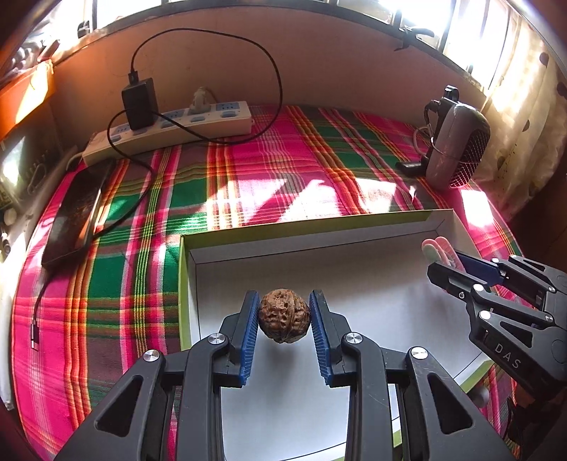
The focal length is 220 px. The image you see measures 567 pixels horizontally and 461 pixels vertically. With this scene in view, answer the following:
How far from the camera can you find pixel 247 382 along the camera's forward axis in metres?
0.11

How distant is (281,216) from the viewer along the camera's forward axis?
185 mm

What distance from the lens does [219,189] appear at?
19.5 cm

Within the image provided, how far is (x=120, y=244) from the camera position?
15.2 centimetres

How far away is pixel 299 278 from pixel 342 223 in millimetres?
49

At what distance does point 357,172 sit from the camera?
0.777ft

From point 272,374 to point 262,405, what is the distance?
0.02 metres

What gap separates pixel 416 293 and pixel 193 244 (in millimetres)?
174

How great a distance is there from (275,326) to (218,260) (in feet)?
0.23

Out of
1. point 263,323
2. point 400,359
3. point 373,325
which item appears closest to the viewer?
point 400,359

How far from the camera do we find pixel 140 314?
122 mm

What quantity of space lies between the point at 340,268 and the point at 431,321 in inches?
3.63

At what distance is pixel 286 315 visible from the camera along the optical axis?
0.10m

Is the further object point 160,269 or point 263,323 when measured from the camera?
point 160,269

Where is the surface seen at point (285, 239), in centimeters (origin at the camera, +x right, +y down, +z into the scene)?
(0.2, -0.1, 14.8)

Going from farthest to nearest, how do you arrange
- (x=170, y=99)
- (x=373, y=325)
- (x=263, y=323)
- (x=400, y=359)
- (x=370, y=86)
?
(x=370, y=86), (x=170, y=99), (x=373, y=325), (x=263, y=323), (x=400, y=359)

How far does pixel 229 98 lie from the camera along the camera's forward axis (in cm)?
31.6

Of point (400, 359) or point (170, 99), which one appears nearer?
point (400, 359)

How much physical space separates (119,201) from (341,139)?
0.30 metres

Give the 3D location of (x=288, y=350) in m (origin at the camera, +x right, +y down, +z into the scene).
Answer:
(0.003, 0.068, 0.123)

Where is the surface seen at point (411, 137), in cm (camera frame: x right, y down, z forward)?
(26.6, -21.5, 35.8)

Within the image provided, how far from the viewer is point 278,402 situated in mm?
103
